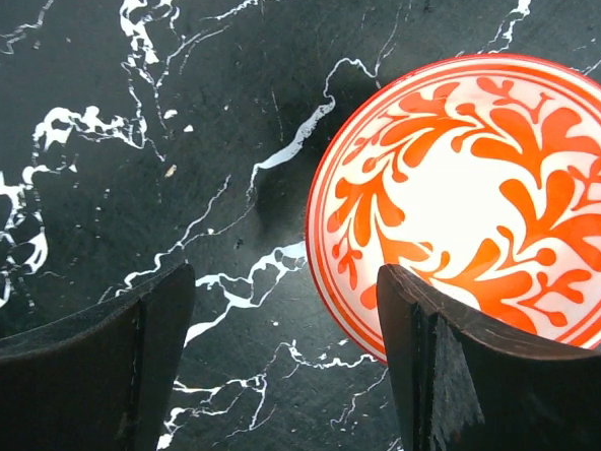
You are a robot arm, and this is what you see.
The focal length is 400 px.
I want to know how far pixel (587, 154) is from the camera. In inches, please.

5.3 in.

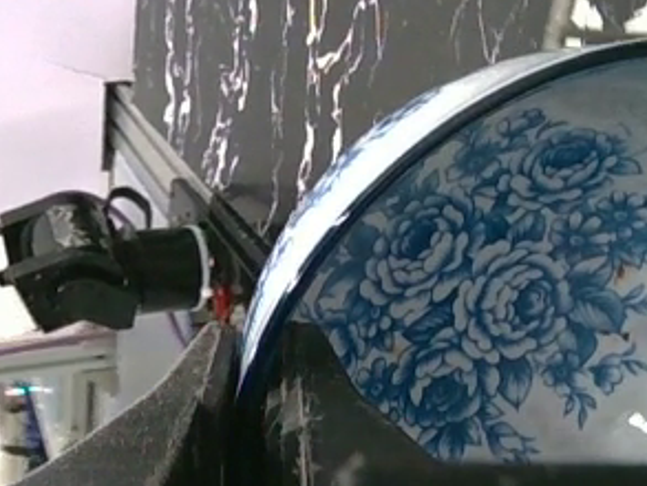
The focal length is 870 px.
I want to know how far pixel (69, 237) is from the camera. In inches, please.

22.7 in.

